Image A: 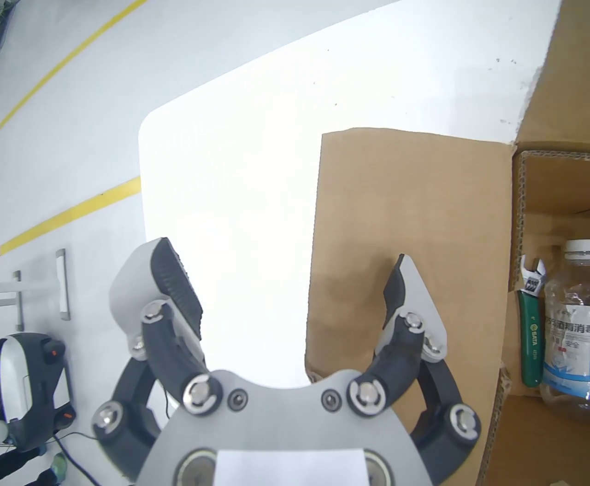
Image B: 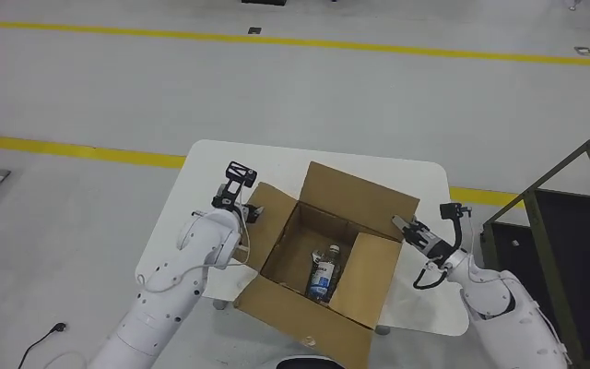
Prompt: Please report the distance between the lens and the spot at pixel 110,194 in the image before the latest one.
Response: 4.3 ft

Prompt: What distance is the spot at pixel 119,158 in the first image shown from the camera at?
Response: 4.4 ft

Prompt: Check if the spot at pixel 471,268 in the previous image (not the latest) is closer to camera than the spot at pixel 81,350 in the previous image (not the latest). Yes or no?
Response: yes

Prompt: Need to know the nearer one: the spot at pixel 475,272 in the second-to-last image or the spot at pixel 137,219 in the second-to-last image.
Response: the spot at pixel 475,272 in the second-to-last image

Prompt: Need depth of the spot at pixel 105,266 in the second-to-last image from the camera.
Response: 4.2 ft

